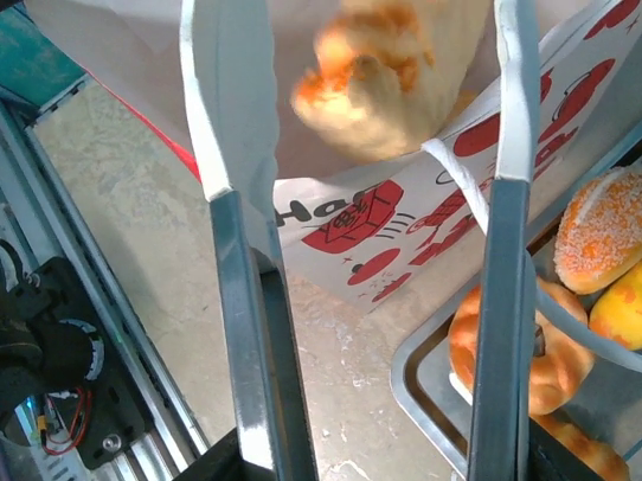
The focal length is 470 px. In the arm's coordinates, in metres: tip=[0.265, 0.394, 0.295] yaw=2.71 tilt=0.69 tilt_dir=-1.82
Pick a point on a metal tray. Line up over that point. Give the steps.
Metal tray: at (415, 391)
Where the gripper would land: (443, 389)
Gap right in the picture ≈ -0.022 m
Gap up in the picture ≈ -0.002 m
Picture right, in the arm's axes = (cos(yaw), sin(yaw)) = (cos(2.71), sin(2.71)) = (-0.908, 0.418)
Picture up, in the arm's axes = (-sin(yaw), cos(yaw)) = (-0.418, -0.908)
Move = gap right × picture right + gap up × picture up = -0.022 × (-0.908, 0.418) + (-0.002) × (-0.418, -0.908) = (0.021, -0.007) m
New position = tip + move = (0.265, 0.394) + (0.021, -0.007) = (0.286, 0.387) m
Length of the move = √(0.021² + (-0.007)²) = 0.022 m
Already lined up (within 0.02 m)? 0.022 ≥ 0.02, so no
